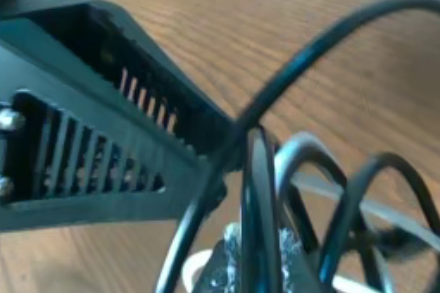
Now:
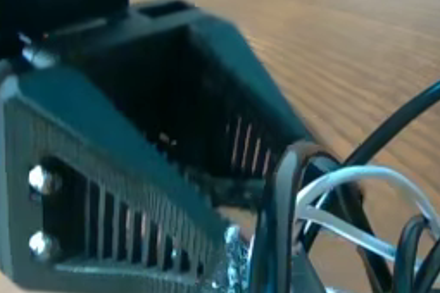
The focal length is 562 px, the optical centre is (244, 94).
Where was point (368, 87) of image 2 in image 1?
[276, 46]
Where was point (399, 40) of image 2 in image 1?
out of view
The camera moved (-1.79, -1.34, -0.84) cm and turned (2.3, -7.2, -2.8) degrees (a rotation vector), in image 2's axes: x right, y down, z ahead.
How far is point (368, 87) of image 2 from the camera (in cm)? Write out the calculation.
Same point in image 1: (276, 46)
Lens distortion: small
With the camera's turn undone = (276, 46) rotated by (-2.3, 7.2, 2.8) degrees = (349, 71)
Disparity in x = 349 - 368 = -19 px
Pixels from centre = 349 - 244 = 105 px
Depth = (focal length · move right - pixels from centre · move ahead) / disparity = (562 · (-1.79) - 105 · (-0.84)) / (-19) = (-1005.98 - (-88.2)) / (-19) = -917.78 / (-19) = 48.3 cm
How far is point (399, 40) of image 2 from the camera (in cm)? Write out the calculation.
Same point in image 1: out of view, so can't triangulate
Depth by eye ≈ 50.2 cm
